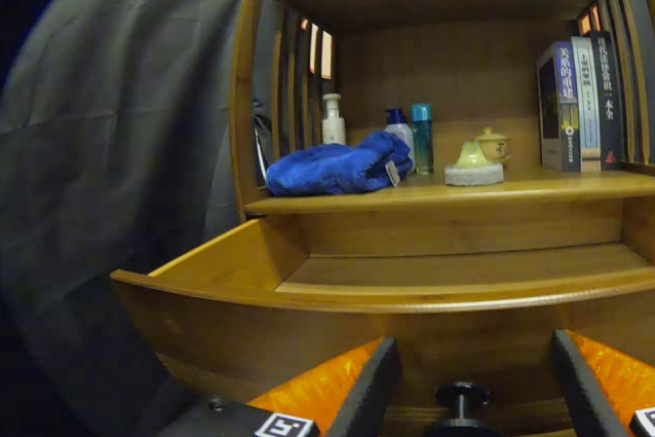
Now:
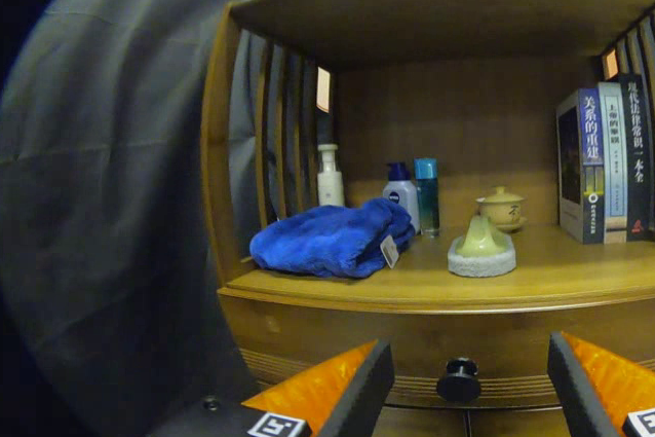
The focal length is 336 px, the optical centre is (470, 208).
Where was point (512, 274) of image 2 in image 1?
[501, 184]
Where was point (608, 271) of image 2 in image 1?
[585, 183]
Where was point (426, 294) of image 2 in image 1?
[425, 198]
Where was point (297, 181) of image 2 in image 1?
[304, 129]
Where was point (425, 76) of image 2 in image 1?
[419, 38]
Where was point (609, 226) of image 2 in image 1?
[585, 156]
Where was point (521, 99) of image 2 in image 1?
[504, 56]
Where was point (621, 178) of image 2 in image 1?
[594, 115]
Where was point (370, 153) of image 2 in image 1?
[368, 105]
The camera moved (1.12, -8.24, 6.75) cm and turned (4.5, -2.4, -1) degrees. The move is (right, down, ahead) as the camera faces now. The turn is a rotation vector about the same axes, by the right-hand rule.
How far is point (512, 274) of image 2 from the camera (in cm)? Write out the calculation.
Match in image 1: (501, 184)
Lens distortion: too large to triangulate
Estimated depth ≈ 36.4 cm
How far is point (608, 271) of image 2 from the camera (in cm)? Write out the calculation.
Match in image 1: (585, 183)
Lens distortion: too large to triangulate
Estimated depth ≈ 34.2 cm
